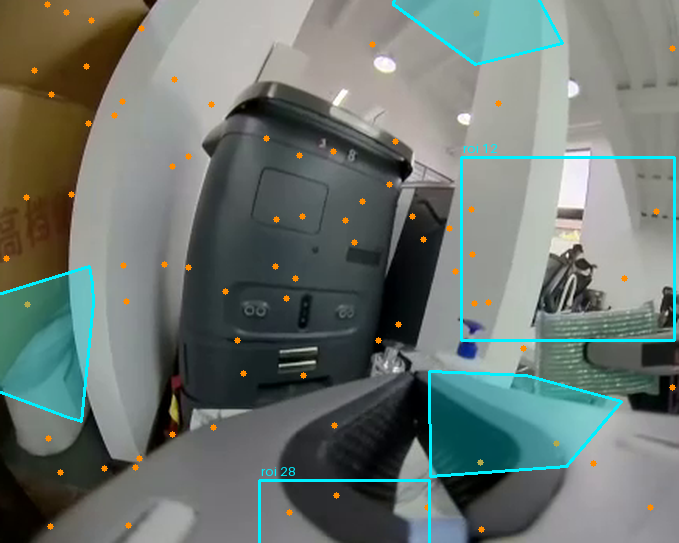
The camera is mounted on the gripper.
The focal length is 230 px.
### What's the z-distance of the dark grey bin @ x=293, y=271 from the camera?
559 mm

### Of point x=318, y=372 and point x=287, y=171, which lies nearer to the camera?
point x=287, y=171

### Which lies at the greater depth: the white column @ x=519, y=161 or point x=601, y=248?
point x=601, y=248

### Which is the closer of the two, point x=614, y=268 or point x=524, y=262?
point x=524, y=262

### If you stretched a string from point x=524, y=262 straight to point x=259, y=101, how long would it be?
682 mm

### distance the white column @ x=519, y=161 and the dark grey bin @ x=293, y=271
592 mm

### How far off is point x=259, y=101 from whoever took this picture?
431 mm

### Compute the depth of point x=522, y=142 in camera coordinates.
388 mm

